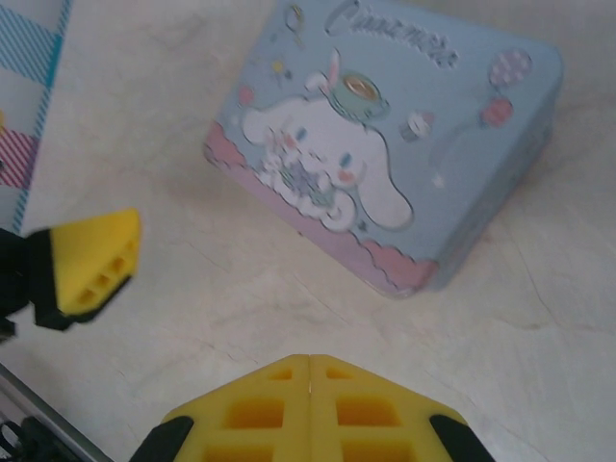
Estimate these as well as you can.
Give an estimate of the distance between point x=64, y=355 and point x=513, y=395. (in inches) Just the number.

18.9

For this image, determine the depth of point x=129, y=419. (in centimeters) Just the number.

37.8

